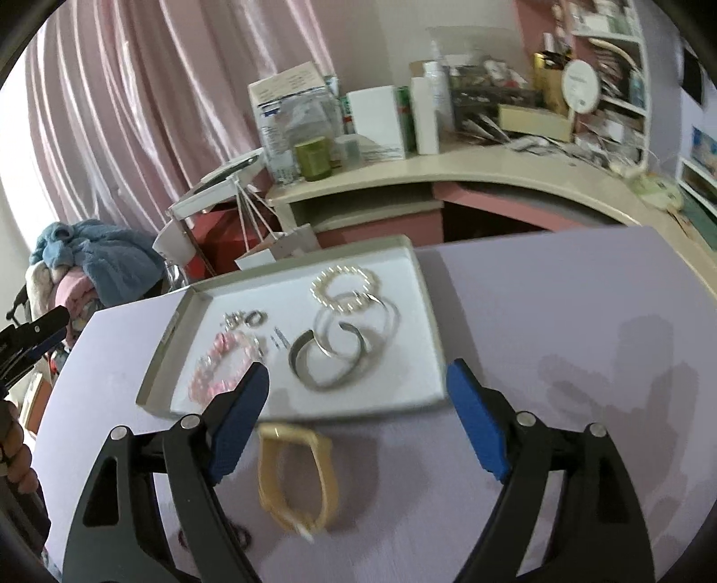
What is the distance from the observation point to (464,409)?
92 millimetres

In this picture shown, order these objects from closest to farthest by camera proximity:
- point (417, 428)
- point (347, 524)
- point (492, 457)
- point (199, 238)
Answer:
1. point (492, 457)
2. point (347, 524)
3. point (417, 428)
4. point (199, 238)

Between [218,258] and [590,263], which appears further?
[218,258]

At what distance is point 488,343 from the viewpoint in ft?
0.678

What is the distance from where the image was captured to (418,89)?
495mm

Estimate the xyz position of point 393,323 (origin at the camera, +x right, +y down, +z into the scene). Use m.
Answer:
(0.032, 0.028, 0.246)

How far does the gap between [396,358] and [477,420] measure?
13.9 cm

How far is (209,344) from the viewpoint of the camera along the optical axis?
28.1 cm

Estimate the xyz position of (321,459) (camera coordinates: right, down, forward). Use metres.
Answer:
(-0.022, 0.103, 0.146)

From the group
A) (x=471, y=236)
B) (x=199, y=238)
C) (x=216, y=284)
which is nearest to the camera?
(x=216, y=284)

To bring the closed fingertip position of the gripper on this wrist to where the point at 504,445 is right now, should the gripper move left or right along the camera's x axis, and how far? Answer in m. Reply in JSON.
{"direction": "right", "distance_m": 0.042}

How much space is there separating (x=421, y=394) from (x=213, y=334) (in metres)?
0.241

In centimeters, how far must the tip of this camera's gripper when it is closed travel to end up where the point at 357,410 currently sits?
5.4

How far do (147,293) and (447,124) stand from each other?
1269 millimetres

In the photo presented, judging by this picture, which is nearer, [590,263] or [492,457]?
[492,457]

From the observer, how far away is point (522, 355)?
189mm

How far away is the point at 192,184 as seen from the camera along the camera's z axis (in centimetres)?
83.6

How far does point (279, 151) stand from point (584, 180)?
678 mm

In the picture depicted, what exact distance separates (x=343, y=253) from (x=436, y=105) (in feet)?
2.101

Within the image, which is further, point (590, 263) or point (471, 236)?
point (471, 236)

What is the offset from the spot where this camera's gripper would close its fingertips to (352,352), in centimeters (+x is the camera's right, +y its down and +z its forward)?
(-0.5, 1.5, 10.3)

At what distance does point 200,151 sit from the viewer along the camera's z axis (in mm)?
806

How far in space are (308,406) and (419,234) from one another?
0.557 meters

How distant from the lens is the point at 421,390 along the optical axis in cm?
19.2

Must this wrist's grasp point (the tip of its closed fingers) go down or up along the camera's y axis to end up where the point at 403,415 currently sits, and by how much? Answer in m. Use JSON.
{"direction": "down", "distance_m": 0.052}

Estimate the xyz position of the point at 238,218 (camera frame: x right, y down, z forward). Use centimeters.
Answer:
(-33.7, -20.6, 71.2)

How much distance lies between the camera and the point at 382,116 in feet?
1.770
